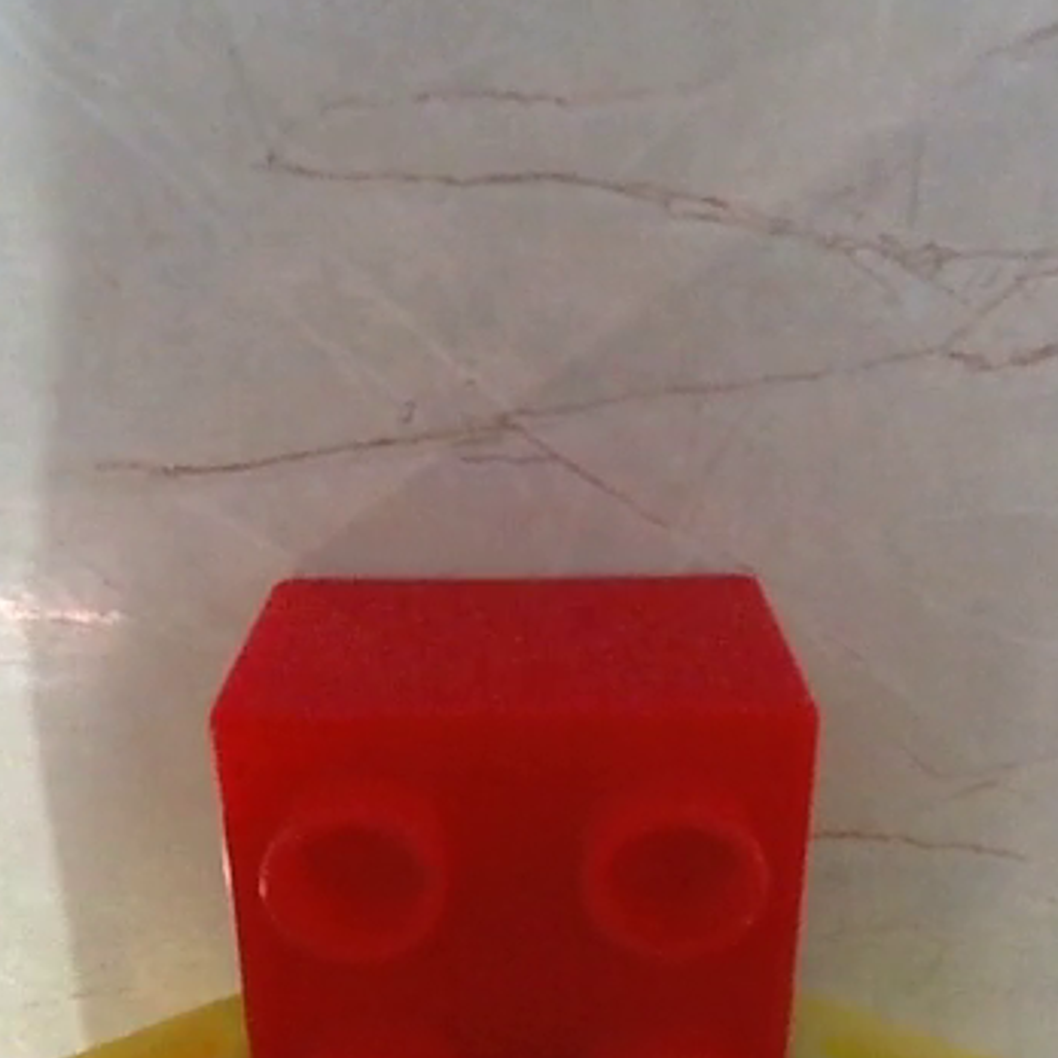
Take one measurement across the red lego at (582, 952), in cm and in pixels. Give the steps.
True size ≈ 3.1 cm
Opposite edges: (242, 952), (794, 952)
Size in pixels = 794 - 242 = 552 px
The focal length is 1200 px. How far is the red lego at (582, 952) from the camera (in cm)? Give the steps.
Distance from the camera = focal length * true size / size in pixels = 1200 * 3.1 / 552 = 6.7 cm
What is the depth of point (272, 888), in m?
0.063
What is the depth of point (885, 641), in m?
0.079
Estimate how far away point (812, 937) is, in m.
0.088
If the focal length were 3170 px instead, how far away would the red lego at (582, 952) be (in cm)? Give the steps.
Distance from the camera = focal length * true size / size in pixels = 3170 * 3.1 / 552 = 17.8 cm
